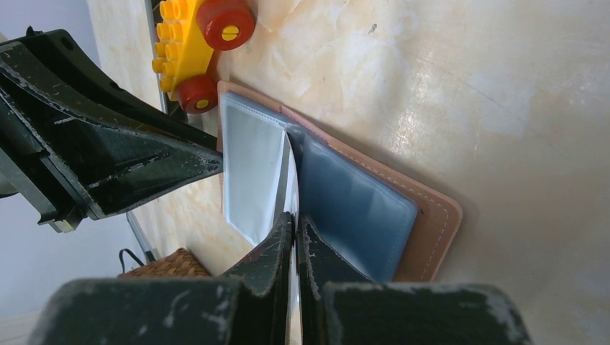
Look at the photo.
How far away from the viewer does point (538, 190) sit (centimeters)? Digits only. 8.1
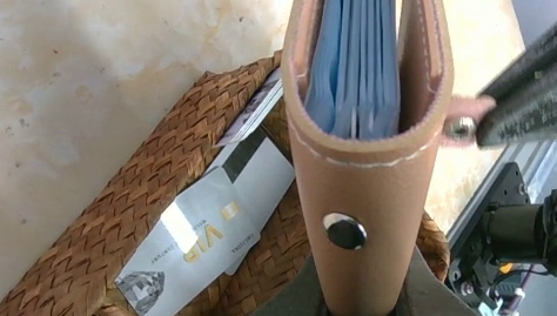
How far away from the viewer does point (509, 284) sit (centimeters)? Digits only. 53.4
